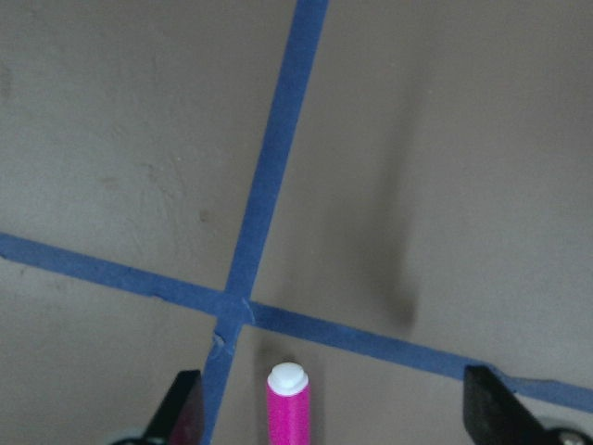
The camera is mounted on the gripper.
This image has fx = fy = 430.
Prompt: Relative to my gripper, is the pink pen @ (289, 393) on the left or the right?
Response: left

Prompt: Work out how far the pink pen @ (289, 393) is from the camera's viewpoint. Use centimetres. Roughly is fine.
Response: 16 centimeters

